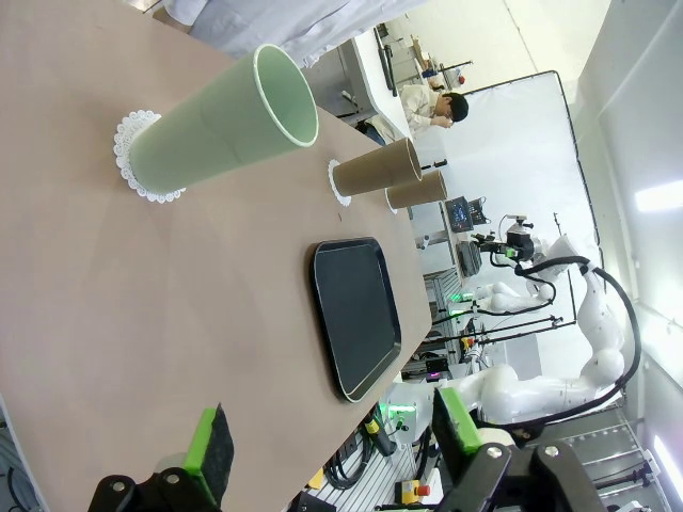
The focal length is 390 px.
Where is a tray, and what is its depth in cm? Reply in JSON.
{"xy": [358, 314], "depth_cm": 69.7}
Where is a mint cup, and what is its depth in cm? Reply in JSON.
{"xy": [228, 122], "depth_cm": 25.2}
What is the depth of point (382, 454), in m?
0.977
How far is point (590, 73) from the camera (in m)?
3.306
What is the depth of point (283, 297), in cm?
49.8
